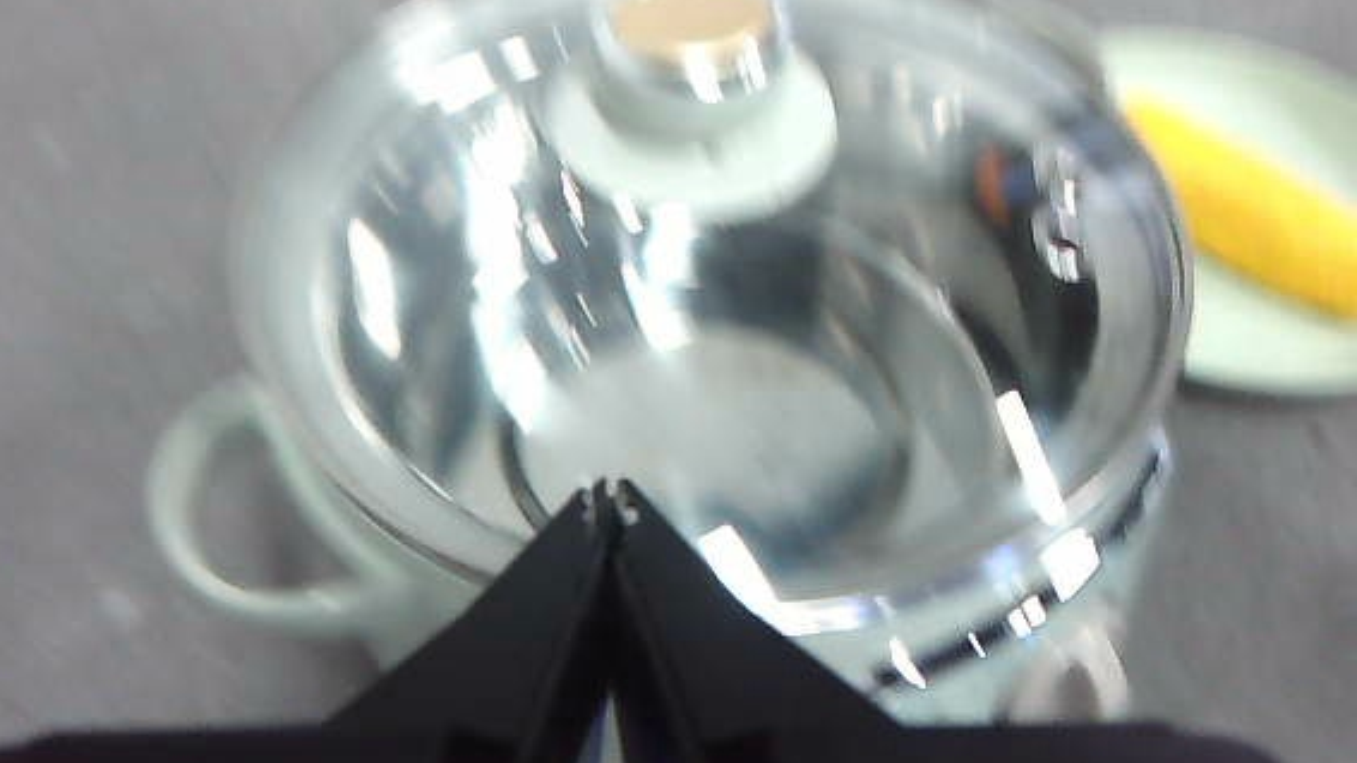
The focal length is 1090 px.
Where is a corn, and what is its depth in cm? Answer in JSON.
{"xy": [1279, 229], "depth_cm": 42.3}
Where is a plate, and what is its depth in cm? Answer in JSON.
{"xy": [1274, 101], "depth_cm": 51.0}
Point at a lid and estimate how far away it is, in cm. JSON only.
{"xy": [938, 301], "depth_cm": 36.7}
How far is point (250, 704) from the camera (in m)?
0.353
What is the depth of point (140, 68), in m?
0.612
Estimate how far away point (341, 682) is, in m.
0.357
